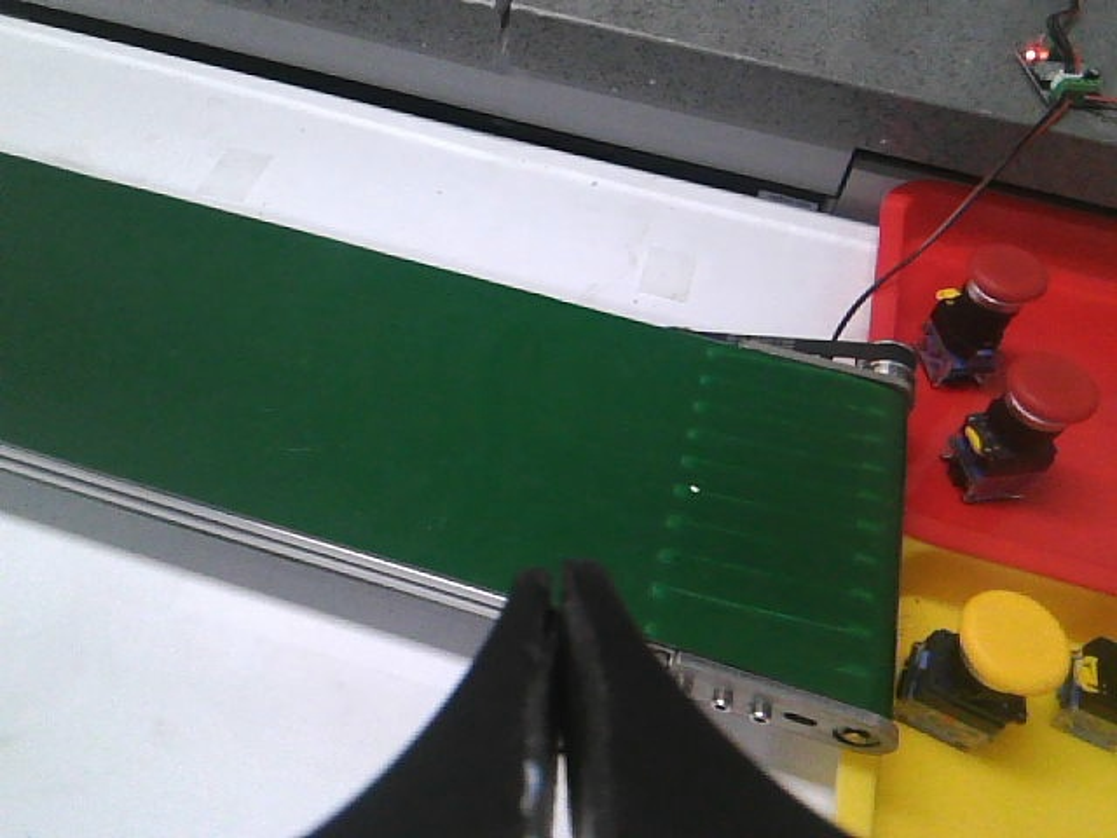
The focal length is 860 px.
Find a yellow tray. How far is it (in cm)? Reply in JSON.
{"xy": [1030, 788], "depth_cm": 34.7}
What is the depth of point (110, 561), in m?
0.39
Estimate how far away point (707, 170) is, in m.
0.57
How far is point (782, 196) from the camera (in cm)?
56.3
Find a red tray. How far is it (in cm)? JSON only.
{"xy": [1048, 507], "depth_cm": 42.5}
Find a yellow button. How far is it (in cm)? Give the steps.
Location: (997, 655)
Edge pixels: (1004, 691), (1024, 593)
Span in pixels = √((1024 − 1004)² + (691 − 593)²) = 100 px
Real span ≈ 3.7 cm
Depth = focal length × real span ÷ span in pixels = 860 × 3.7 ÷ 100 = 31.8 cm
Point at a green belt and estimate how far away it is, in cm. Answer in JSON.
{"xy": [437, 404], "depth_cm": 36.0}
